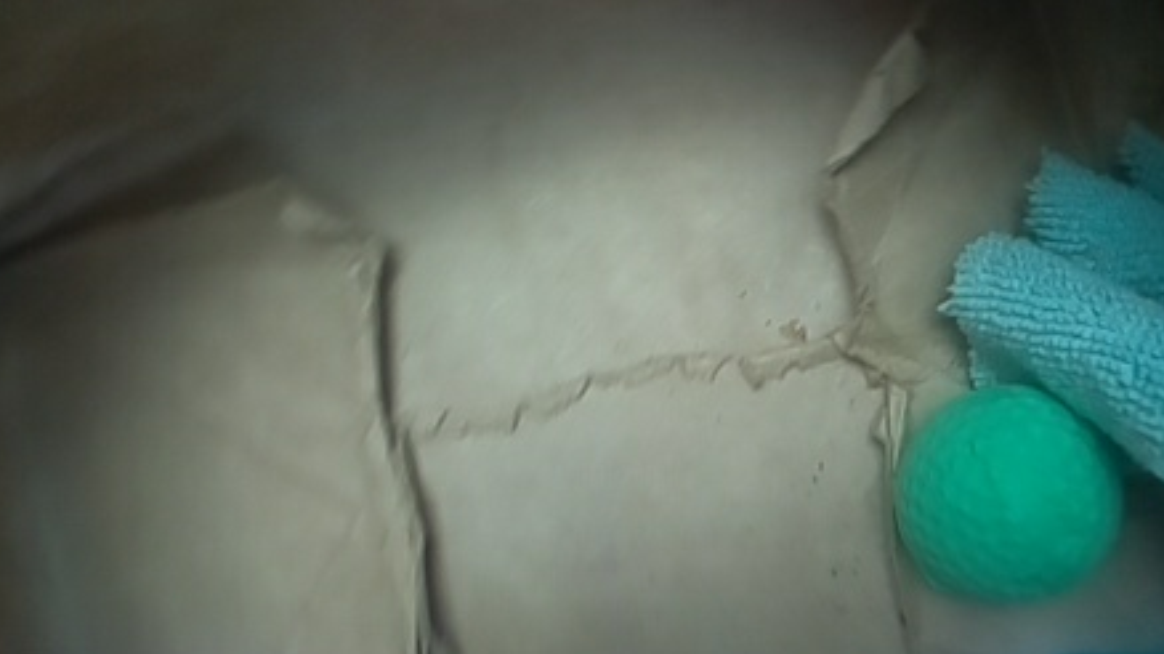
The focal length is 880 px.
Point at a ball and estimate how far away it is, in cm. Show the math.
Pixel: (1008, 501)
Edges: (896, 493), (1120, 493)
Apparent size = 1120 - 896 = 224 px
Real size ≈ 3.8 cm
Distance from the camera = focal length · real size / apparent size = 880 · 3.8 / 224 = 14.9 cm
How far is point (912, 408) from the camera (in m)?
0.185
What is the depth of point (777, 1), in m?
0.182
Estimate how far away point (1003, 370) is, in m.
0.168
